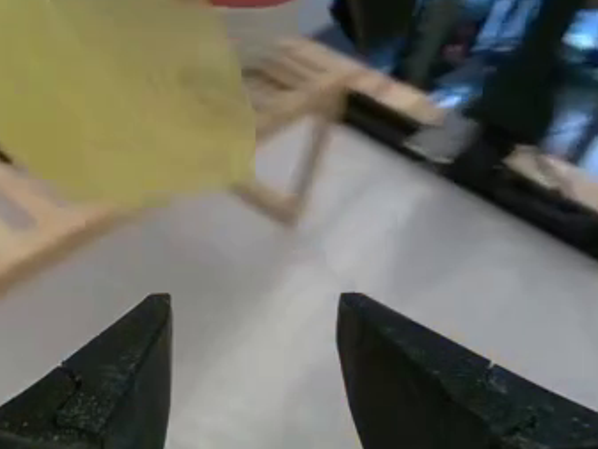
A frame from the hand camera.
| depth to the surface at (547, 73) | 61.5 cm. |
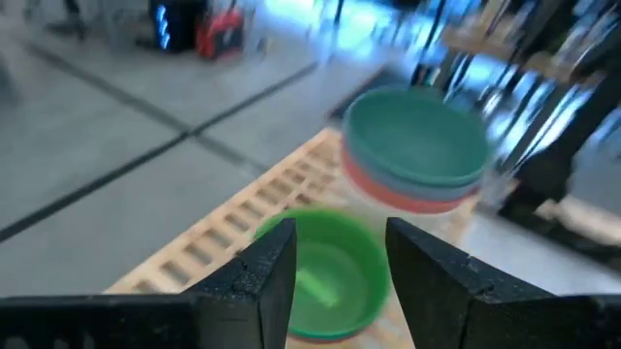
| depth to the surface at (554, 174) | 57.1 cm. |
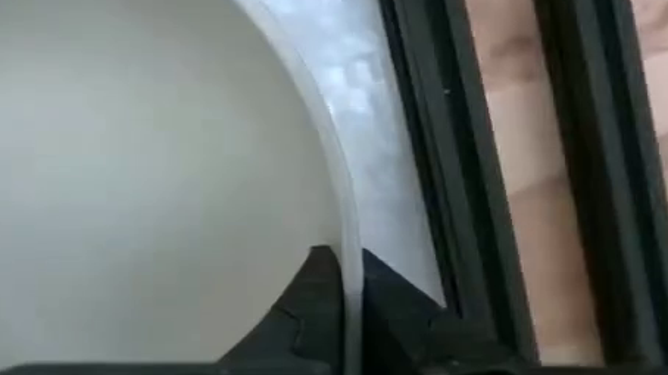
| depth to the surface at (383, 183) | 18.8 cm. |
